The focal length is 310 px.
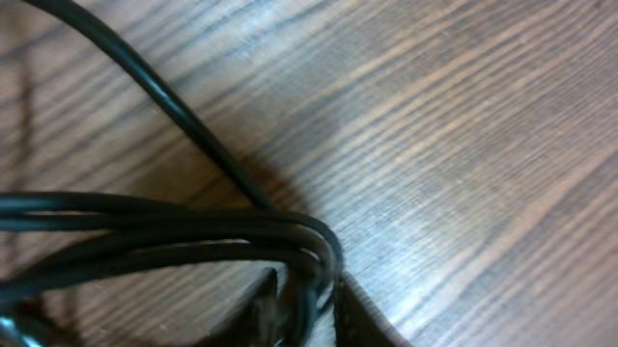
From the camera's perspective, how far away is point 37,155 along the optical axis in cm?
10.2

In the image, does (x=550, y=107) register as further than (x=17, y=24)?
Yes

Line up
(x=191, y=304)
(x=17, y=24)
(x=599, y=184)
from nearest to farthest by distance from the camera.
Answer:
(x=17, y=24) → (x=191, y=304) → (x=599, y=184)

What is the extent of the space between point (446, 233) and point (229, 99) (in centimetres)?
10.5

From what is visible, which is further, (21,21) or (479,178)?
(479,178)

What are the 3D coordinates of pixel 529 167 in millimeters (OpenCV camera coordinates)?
(96, -3, 136)

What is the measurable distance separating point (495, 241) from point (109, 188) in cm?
16.0

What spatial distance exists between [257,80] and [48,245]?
0.305 feet

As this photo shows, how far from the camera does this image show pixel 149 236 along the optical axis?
93 millimetres

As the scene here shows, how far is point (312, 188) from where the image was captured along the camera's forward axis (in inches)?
4.75

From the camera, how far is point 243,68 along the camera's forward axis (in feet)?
0.35

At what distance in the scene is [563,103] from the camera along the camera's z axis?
13.2 cm

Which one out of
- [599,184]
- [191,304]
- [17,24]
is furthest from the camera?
[599,184]

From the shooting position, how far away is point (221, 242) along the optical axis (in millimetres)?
96

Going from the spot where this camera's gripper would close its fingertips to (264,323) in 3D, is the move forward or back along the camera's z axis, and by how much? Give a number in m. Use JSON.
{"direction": "back", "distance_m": 0.024}

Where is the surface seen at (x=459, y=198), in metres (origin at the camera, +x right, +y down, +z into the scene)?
(0.064, 0.010, 0.133)

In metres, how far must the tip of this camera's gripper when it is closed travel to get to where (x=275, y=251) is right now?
0.01

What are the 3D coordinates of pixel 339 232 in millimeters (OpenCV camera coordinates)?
(12, 24, 127)

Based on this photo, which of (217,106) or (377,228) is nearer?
(217,106)

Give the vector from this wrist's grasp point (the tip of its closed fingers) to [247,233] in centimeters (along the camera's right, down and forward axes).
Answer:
(-1.8, -1.6, -0.2)

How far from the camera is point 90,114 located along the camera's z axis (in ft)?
0.33

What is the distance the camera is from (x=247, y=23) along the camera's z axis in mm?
104

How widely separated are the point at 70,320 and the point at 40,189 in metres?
0.05

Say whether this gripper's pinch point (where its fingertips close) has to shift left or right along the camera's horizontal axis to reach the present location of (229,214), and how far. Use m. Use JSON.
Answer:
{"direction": "left", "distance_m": 0.023}

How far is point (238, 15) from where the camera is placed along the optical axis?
0.10m

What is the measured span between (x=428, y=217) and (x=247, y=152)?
0.261 ft

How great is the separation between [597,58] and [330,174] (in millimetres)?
122
